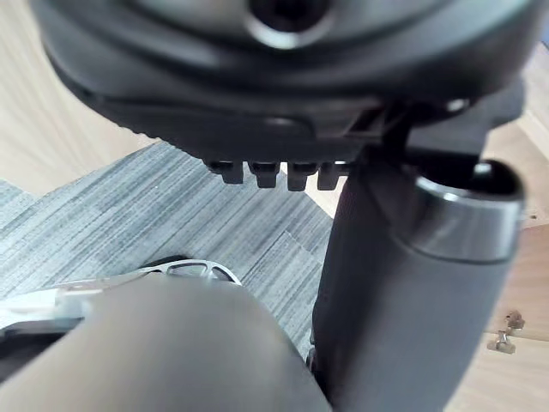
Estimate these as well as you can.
(1) What's the depth of point 85,108 in this frame?
(1) 98cm
(2) 22cm
(3) 60cm
(4) 36cm
Solution: (4) 36cm
(2) Point 164,215 vs point 94,366: how much deeper into the scene is the first?
(1) 50cm
(2) 94cm
Solution: (1) 50cm
(3) Tell me: point 40,180 or point 398,376, which is nearer the camera?
(1) point 398,376
(2) point 40,180
Solution: (1) point 398,376
